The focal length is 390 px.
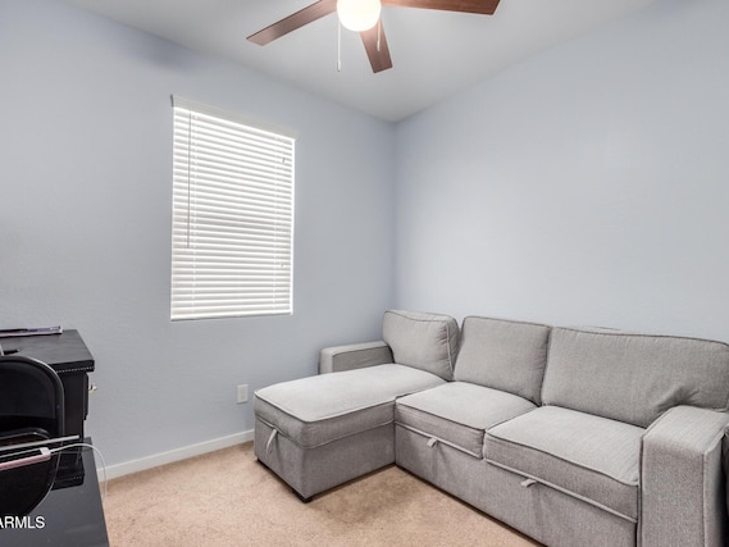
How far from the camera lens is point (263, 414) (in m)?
2.28

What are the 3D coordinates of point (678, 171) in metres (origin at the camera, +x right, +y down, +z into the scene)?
(1.64, -0.54, 2.03)

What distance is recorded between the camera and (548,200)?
2.56 meters

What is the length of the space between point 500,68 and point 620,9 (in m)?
0.76

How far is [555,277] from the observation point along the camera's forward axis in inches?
99.7

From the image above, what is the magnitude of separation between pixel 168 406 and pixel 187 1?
7.55ft

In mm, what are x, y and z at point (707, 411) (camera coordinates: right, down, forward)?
(1466, 590, 1662)

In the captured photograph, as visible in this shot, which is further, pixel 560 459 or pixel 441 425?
pixel 441 425

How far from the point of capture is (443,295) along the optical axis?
3.22m

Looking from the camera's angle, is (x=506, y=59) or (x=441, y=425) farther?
(x=506, y=59)

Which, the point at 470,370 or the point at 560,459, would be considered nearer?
the point at 560,459

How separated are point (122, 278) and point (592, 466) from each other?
99.2 inches

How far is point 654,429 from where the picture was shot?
1.49 m

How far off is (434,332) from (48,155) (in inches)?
100

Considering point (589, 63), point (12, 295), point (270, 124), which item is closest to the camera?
point (12, 295)

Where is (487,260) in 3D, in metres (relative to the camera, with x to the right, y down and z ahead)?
(0.92, -0.10, 2.91)

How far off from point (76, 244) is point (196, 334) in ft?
2.75

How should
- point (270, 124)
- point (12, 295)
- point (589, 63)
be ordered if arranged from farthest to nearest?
1. point (270, 124)
2. point (589, 63)
3. point (12, 295)

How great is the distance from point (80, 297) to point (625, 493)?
8.85 ft

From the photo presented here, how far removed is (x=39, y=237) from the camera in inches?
79.1

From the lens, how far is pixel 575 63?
243 cm

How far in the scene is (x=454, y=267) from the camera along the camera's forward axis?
3140mm

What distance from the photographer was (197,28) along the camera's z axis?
7.48 feet
